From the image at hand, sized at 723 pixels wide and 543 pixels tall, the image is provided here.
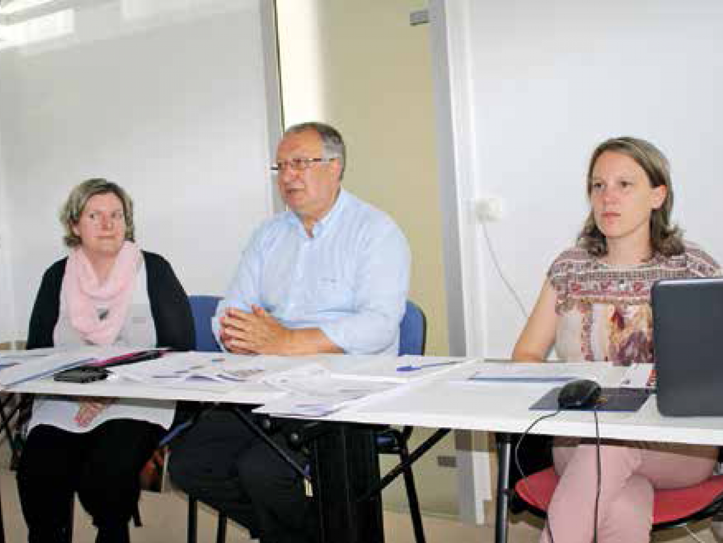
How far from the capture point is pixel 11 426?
4539 millimetres

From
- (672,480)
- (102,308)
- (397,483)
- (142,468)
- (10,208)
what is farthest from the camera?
(10,208)

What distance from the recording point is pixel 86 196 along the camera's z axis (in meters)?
3.14

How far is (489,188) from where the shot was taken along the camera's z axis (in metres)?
3.32

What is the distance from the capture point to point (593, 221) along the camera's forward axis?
2464mm

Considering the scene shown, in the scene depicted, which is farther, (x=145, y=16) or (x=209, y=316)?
(x=145, y=16)

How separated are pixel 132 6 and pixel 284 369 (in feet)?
9.10

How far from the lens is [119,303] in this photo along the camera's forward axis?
10.1 feet

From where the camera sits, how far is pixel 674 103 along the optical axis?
2969mm

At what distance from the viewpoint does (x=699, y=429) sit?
56.8 inches

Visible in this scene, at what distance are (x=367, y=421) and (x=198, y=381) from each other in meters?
0.58

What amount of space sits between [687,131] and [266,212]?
6.10 ft

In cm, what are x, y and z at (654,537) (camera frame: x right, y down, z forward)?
(100, 90, 308)

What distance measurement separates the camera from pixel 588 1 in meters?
3.09

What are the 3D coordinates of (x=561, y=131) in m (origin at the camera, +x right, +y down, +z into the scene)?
(0.70, -0.49, 3.16)

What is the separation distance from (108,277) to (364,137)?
3.89ft

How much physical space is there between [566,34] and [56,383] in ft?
6.67

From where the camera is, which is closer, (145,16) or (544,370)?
(544,370)

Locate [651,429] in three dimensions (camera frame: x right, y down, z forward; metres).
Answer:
(0.47, 0.26, 1.48)

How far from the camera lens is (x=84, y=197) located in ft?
10.3

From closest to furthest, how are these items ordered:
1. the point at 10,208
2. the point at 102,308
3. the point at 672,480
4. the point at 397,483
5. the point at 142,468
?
the point at 672,480, the point at 142,468, the point at 102,308, the point at 397,483, the point at 10,208

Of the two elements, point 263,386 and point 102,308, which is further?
point 102,308

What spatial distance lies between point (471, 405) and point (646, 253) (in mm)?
897
